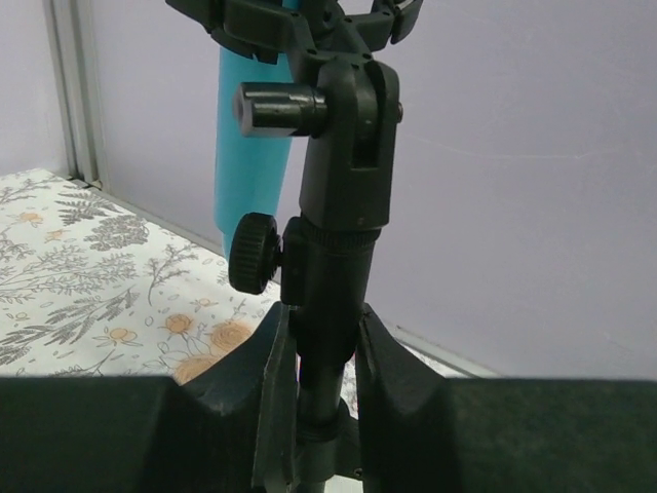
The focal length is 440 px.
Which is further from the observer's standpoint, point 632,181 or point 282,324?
point 632,181

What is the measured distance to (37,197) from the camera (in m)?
0.437

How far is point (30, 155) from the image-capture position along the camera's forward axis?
0.497 metres

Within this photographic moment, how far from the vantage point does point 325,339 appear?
12.0 cm

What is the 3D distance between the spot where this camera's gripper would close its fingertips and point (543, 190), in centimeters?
23.1

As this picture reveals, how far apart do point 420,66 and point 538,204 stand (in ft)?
0.433

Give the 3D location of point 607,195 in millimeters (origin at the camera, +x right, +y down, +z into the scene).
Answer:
(187, -34, 293)

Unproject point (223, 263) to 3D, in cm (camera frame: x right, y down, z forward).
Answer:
(-9.1, 1.5, 38.3)

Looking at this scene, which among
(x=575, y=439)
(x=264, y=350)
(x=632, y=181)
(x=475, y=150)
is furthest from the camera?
(x=475, y=150)

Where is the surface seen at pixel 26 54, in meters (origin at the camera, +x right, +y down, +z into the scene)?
(-0.312, -0.198, 0.456)

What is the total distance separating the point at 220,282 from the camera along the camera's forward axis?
1.174 feet

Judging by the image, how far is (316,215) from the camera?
3.90 inches

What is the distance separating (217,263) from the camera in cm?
38.2

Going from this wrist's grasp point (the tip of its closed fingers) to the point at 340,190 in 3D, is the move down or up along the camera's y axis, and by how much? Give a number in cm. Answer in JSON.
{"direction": "up", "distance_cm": 3.2}

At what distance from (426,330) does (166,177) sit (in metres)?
0.324

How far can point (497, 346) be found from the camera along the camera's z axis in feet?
1.207

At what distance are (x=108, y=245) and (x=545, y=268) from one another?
1.175 feet

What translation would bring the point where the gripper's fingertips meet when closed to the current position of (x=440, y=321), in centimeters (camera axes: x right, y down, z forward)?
(9.9, 4.6, 23.5)

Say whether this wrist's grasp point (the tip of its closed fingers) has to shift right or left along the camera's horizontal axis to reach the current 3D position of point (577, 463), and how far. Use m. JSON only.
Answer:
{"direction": "right", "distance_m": 0.018}

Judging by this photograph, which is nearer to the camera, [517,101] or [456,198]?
[517,101]

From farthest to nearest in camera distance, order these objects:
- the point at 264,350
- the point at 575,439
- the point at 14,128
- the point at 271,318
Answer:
the point at 14,128, the point at 271,318, the point at 264,350, the point at 575,439

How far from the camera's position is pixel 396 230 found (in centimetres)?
37.7

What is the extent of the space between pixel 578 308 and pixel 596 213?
0.075 meters

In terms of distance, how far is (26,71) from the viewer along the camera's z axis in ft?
1.512

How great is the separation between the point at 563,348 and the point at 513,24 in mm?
240

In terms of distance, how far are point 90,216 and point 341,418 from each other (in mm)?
373

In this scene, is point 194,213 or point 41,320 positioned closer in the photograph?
point 41,320
